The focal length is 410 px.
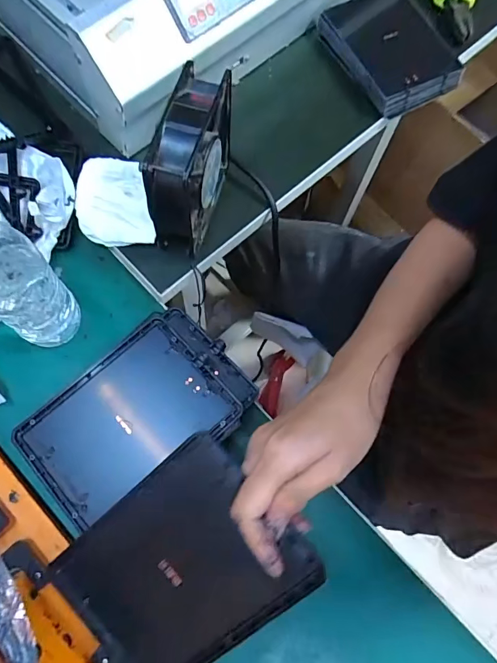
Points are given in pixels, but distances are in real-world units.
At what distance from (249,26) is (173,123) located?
0.637 ft

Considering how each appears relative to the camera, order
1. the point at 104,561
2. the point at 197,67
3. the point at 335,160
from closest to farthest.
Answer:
the point at 104,561 → the point at 197,67 → the point at 335,160

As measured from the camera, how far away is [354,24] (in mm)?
562

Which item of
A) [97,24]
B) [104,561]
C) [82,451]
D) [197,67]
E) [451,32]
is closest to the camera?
[104,561]

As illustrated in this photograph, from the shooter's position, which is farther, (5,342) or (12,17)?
(12,17)

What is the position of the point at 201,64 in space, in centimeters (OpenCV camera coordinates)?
(-5.1, -26.4, 43.3)

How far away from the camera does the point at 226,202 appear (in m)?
0.469

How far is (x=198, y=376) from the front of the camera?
35.4cm

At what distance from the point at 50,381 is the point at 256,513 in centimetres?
25.6

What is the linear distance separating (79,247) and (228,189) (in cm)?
17.4

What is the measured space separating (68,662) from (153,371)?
0.231 meters

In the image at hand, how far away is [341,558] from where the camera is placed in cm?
36.4

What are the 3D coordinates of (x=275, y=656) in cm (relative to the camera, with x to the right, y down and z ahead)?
(2.1, 27.2, 32.7)

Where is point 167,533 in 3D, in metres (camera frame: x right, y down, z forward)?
(-0.068, 0.166, 0.319)

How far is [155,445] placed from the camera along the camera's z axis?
332 millimetres

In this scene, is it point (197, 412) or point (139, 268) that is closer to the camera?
point (197, 412)

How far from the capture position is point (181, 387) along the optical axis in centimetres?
35.0

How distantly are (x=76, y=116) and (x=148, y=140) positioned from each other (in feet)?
0.359

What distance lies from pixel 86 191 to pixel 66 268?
82mm

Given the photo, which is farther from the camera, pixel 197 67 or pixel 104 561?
pixel 197 67

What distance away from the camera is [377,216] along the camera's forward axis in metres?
1.109

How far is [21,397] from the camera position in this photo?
37.4 centimetres

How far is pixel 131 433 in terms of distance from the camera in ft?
1.098
